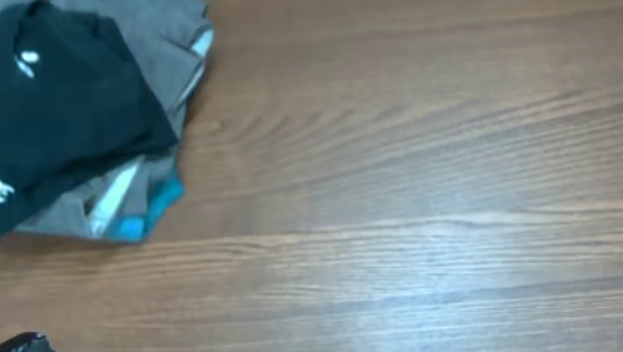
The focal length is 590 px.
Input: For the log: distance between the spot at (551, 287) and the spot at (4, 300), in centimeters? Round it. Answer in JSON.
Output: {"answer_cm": 50}
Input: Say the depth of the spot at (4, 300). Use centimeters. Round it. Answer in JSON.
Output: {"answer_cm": 56}
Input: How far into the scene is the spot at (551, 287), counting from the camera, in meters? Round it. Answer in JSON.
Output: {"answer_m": 0.53}
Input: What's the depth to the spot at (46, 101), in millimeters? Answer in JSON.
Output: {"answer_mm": 459}
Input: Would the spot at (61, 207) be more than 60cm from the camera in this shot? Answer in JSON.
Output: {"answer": false}
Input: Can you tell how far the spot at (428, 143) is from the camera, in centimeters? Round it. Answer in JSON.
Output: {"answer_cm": 59}
